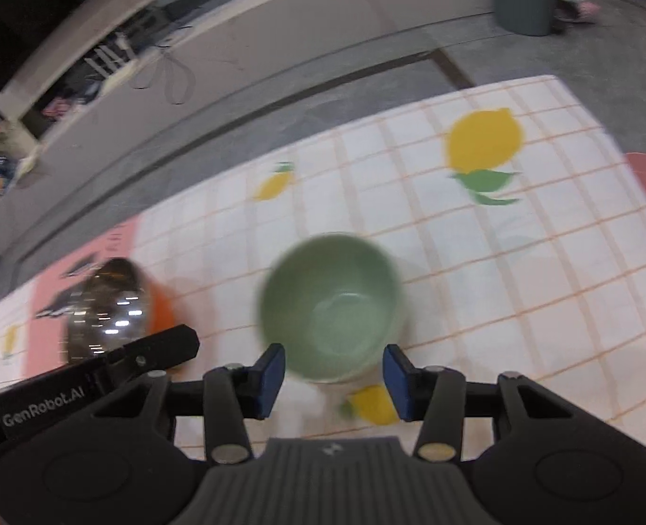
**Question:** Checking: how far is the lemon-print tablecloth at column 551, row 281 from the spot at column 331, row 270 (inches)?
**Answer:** ~6.4 inches

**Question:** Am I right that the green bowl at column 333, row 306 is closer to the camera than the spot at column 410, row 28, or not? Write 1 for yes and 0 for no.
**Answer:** 1

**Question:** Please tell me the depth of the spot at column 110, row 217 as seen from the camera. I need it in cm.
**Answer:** ~121.8 centimetres

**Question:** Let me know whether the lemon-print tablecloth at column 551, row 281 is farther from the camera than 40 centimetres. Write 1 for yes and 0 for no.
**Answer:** 0

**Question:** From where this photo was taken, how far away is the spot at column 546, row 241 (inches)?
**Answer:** ~9.1 inches

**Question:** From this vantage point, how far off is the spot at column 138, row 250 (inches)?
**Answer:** ~15.2 inches

